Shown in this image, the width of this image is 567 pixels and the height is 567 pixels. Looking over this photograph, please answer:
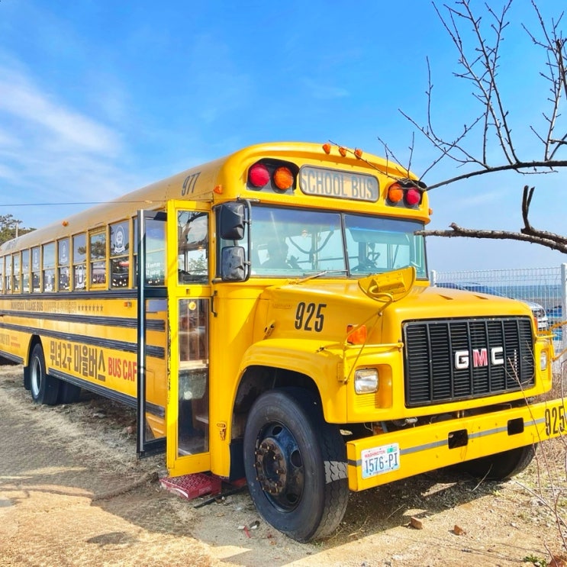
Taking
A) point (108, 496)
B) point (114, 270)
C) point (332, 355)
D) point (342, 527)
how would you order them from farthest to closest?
1. point (114, 270)
2. point (108, 496)
3. point (342, 527)
4. point (332, 355)

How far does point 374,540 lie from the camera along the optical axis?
3.21m

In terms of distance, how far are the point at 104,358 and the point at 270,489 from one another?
8.87ft

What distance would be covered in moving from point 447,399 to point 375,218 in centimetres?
166

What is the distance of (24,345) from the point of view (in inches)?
314

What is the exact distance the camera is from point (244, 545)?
3197 millimetres

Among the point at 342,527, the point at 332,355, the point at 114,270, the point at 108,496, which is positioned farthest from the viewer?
the point at 114,270

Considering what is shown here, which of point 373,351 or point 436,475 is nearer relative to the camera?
point 373,351

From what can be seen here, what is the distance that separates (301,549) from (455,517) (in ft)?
3.56

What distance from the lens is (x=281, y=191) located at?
12.7 ft

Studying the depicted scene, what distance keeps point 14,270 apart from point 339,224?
6.36m

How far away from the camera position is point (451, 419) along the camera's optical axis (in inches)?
129

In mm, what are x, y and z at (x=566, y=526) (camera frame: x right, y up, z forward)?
(1526, -1312, 2934)

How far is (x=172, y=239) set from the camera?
12.3 feet

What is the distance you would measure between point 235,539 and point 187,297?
5.22 feet

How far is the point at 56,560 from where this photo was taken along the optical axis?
120 inches

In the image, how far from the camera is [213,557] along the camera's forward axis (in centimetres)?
306

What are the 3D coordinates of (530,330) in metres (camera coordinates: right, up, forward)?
(1.64, -0.31, 3.61)

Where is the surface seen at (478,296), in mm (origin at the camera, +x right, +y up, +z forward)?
(1281, -85, 3570)

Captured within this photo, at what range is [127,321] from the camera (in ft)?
15.9

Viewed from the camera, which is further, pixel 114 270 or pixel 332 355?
pixel 114 270

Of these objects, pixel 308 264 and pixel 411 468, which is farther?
pixel 308 264

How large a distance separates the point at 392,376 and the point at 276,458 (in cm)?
93
